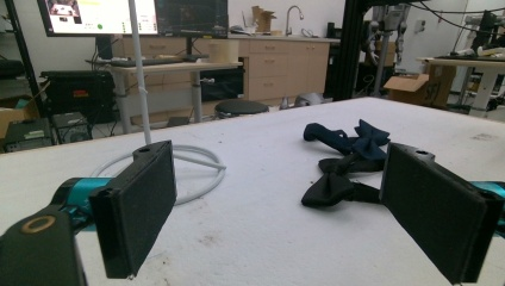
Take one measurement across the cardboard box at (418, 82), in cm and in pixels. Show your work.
True span ≈ 51.6 cm
Opposite edges: (390, 78), (450, 88)
Apparent span = sqrt((450 - 390)^2 + (88 - 78)^2) = 61 px
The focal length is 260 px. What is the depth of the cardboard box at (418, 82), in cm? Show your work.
Distance = focal length * true span / apparent span = 260 * 51.6 / 61 = 219.9 cm
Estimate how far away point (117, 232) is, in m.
0.06
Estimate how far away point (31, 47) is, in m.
2.31
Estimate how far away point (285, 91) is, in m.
3.32
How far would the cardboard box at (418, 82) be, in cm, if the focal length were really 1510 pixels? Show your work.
Distance = focal length * true span / apparent span = 1510 * 51.6 / 61 = 1277.3 cm
